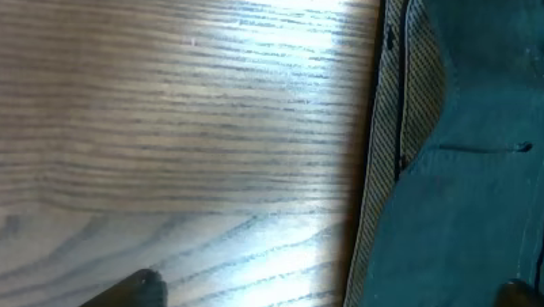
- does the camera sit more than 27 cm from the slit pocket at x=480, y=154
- no
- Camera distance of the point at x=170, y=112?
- approx. 18.4 cm
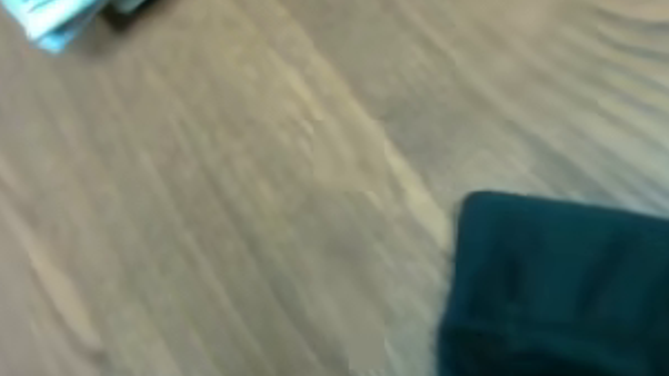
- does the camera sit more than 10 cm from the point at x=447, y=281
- yes
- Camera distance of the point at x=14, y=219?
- approx. 38.8 cm
